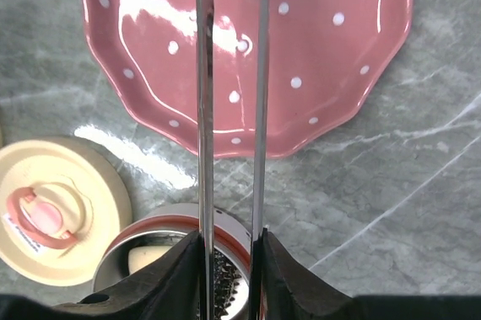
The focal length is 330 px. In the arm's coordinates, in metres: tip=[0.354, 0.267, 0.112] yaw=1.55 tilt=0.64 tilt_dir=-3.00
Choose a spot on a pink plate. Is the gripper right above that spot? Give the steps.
Pink plate: at (332, 42)
Where the gripper would land: (253, 189)
Offset right in the image ≈ 0.050 m
Offset up in the image ≈ 0.097 m
Image right, in the arm's axes = (cos(yaw), sin(yaw)) = (cos(1.55), sin(1.55)) = (0.021, 1.000)
Image up, in the arm's axes = (-sin(yaw), cos(yaw)) = (-1.000, 0.021)
Move = offset right × image right + offset up × image up = 0.050 × (0.021, 1.000) + 0.097 × (-1.000, 0.021) = (-0.096, 0.052) m
Goal = tip + move = (0.354, 0.267) + (-0.096, 0.052) = (0.258, 0.319) m
Distance to move = √((-0.096)² + 0.052²) = 0.109 m
Lined up (within 0.02 m)? 0.109 ≥ 0.02, so no
